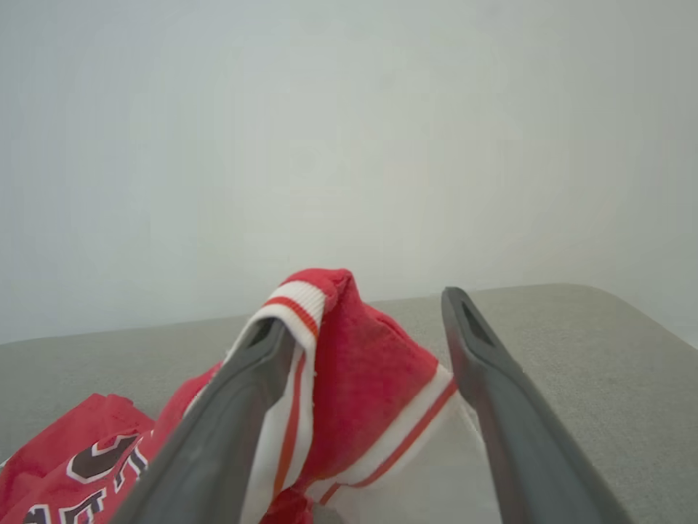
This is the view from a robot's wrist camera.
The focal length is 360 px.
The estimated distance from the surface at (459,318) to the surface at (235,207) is 59.5 centimeters.
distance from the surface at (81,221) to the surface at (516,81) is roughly 76.8 centimeters
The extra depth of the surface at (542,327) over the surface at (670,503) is 20.3 centimeters.
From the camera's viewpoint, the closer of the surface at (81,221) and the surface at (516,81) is the surface at (516,81).
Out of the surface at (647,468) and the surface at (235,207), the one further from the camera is the surface at (235,207).
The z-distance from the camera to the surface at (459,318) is 9.2 centimeters.
